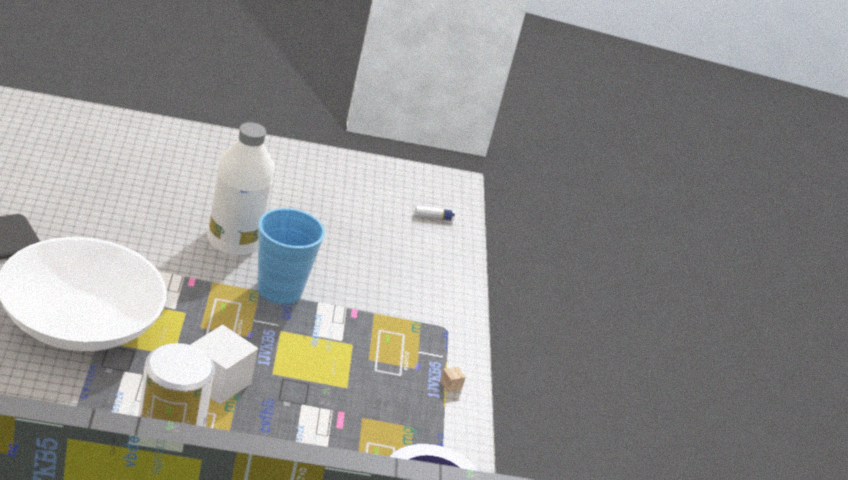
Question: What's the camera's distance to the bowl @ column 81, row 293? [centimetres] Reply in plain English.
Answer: From where the picture was taken, the bowl @ column 81, row 293 is about 171 centimetres away.

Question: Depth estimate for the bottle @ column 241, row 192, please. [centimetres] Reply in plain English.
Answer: The distance between the lens and the bottle @ column 241, row 192 is 178 centimetres.

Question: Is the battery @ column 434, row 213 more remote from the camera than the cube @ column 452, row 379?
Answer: Yes.

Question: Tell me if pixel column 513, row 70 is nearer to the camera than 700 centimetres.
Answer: Yes.

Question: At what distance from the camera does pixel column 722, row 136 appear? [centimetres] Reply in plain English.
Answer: The z-distance from the camera to pixel column 722, row 136 is 405 centimetres.

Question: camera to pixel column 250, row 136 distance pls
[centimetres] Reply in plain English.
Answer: The z-distance from the camera to pixel column 250, row 136 is 176 centimetres.

